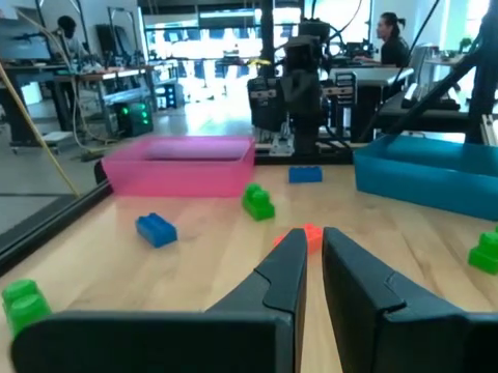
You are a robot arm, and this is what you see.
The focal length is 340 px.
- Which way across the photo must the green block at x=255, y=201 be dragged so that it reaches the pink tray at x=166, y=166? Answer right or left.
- Left
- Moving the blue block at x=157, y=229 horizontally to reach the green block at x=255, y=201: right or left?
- Right
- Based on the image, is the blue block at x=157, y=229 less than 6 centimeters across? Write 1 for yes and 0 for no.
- 1
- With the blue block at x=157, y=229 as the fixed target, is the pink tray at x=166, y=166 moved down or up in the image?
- Down
